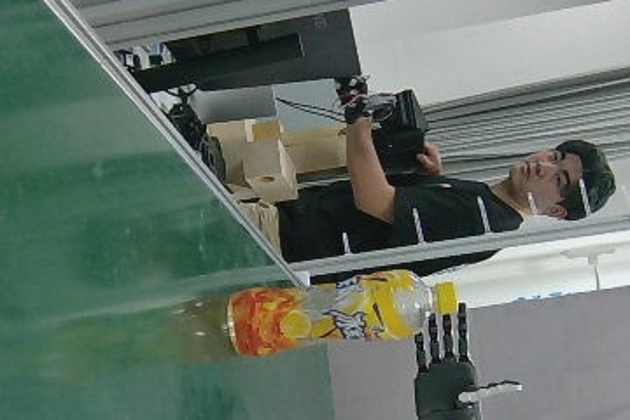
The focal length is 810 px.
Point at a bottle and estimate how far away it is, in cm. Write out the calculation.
Position in the image: (375, 307)
Endpoints: (339, 284), (345, 338)
Span in the image = sqrt((345 - 339)^2 + (338 - 284)^2) = 54 px
Actual span: about 5.5 cm
Depth = focal length * actual span / span in the image = 810 * 5.5 / 54 = 82.5 cm
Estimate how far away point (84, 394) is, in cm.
41.3
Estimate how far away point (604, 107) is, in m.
2.755
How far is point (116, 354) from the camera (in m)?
0.465
